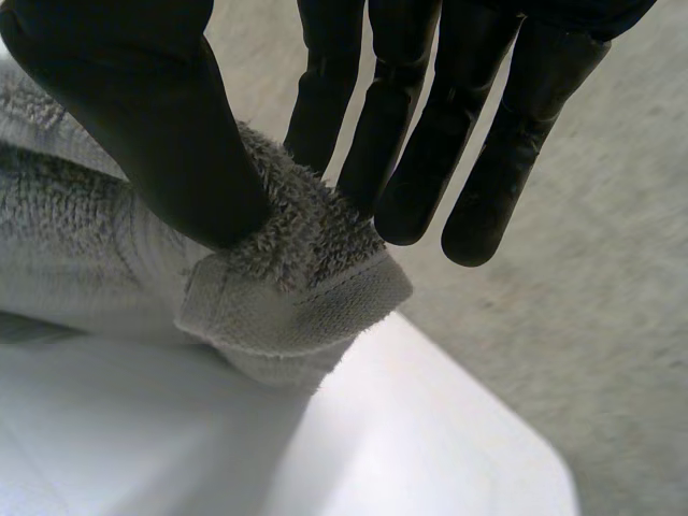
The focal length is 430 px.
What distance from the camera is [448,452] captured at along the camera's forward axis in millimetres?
490

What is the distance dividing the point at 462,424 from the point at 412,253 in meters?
0.268

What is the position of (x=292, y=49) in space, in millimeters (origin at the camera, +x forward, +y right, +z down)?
(724, -81, -351)

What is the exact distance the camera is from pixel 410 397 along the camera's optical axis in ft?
1.747

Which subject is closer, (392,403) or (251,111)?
(392,403)

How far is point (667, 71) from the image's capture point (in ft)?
1.757

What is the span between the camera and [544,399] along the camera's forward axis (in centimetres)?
64.6

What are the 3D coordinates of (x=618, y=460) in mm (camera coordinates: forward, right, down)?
(619, 411, 305)

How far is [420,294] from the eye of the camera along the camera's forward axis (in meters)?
0.696

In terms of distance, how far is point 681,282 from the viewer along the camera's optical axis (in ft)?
1.843

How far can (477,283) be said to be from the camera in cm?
66.0

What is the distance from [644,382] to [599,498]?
0.198 metres

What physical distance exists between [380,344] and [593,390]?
327 millimetres

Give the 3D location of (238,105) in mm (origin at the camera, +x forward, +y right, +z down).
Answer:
(784, -189, -276)

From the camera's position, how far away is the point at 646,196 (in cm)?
56.3

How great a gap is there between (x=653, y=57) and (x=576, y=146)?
0.441 feet

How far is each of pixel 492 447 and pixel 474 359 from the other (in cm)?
15.5

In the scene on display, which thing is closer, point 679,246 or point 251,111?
point 679,246

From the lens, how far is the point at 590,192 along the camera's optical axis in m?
0.586

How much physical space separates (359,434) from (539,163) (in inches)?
17.57
